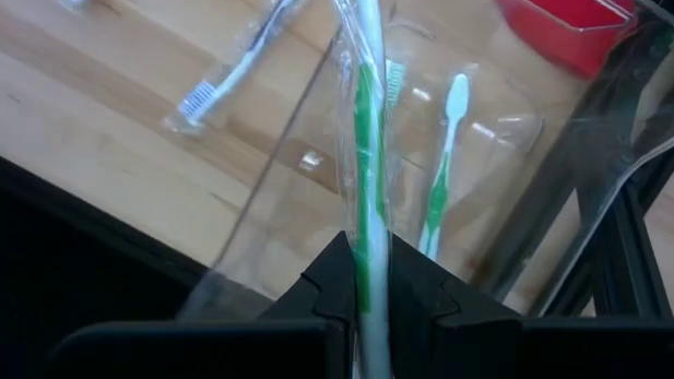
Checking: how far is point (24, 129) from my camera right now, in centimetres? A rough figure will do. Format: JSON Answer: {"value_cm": 26}
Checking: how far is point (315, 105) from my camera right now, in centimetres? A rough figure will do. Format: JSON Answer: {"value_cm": 26}
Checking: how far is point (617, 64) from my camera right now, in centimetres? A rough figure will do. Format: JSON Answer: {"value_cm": 24}
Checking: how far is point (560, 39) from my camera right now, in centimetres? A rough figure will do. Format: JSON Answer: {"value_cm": 25}
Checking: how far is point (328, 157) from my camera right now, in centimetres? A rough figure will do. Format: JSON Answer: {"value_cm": 26}
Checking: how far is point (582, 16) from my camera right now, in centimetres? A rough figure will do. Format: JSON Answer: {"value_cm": 24}
